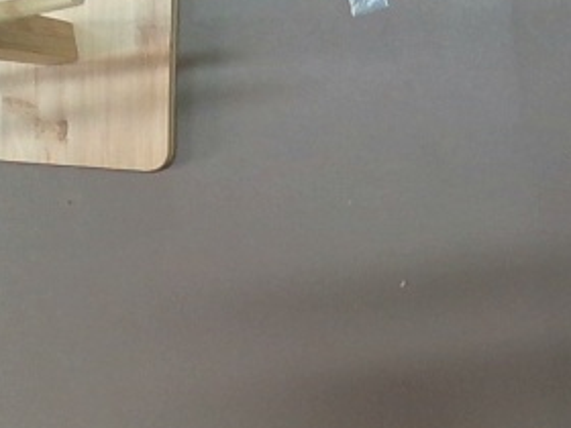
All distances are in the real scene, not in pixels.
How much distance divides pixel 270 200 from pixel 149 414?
0.597 feet

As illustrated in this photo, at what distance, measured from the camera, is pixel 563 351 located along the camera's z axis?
519 millimetres

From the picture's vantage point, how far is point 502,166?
0.513 m

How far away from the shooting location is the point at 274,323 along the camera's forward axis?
1.833 ft

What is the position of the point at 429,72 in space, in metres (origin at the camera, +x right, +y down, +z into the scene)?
(0.095, -0.093, 0.516)

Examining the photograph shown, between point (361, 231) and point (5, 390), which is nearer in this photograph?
point (361, 231)

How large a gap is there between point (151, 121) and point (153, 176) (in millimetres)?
38

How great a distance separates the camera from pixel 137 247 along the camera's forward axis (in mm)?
572

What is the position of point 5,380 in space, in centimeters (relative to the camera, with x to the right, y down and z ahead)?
(-20.3, 12.3, 60.6)

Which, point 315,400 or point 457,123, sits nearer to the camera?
point 457,123

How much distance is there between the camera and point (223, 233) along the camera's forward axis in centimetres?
55.8

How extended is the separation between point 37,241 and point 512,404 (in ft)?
1.163

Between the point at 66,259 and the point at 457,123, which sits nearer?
the point at 457,123

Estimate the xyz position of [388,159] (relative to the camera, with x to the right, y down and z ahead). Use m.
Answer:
(0.070, -0.036, 0.528)

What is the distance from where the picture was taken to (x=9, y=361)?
1.981 feet

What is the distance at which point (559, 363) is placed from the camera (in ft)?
1.708

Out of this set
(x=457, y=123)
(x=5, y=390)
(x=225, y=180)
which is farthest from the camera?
(x=5, y=390)

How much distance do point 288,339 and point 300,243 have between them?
0.226ft

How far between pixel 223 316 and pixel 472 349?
17.6 centimetres

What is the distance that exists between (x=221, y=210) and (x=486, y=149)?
0.186 m

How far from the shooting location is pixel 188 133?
21.83 inches

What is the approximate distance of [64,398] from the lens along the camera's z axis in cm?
59.8

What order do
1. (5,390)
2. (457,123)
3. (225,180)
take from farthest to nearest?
(5,390) > (225,180) > (457,123)
